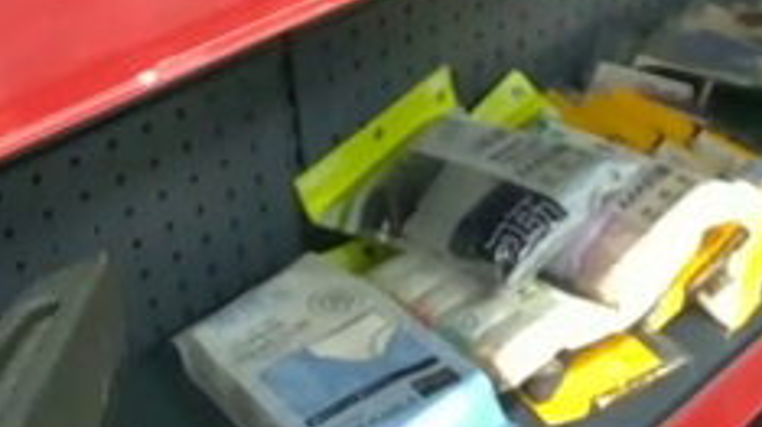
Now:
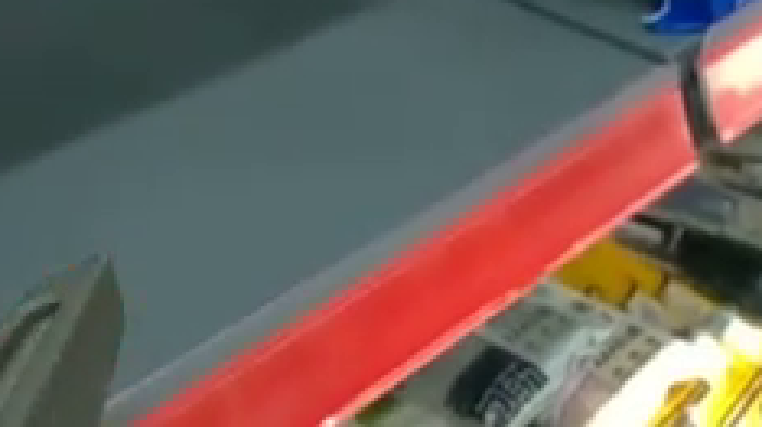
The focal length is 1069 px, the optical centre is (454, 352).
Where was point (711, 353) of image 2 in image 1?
[751, 197]
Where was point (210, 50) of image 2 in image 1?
out of view
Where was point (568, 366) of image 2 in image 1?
[589, 202]
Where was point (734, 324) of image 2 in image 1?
out of view
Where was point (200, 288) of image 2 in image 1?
out of view
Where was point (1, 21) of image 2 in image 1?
out of view
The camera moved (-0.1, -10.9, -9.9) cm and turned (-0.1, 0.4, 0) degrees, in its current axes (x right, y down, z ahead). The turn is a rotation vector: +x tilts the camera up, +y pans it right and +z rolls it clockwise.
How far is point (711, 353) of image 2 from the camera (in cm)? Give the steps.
Same point in image 1: (751, 197)
Lens distortion: small
With the camera's turn undone = (751, 197) rotated by (0.1, -0.4, 0) degrees = (743, 195)
Parallax in y = 195 - 353 = -158 px
Pixels from centre = 195 - 352 = -157 px
Depth = (focal length · move down - pixels from centre · move ahead) / parallax = (1069 · (-10.9) - (-157) · (-9.9)) / (-158) = (-11652.1 - 1554.3) / (-158) = -13206.4 / (-158) = 83.6 cm
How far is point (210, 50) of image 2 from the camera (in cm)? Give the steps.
Same point in image 1: out of view, so can't triangulate
Depth by eye ≈ 48.7 cm
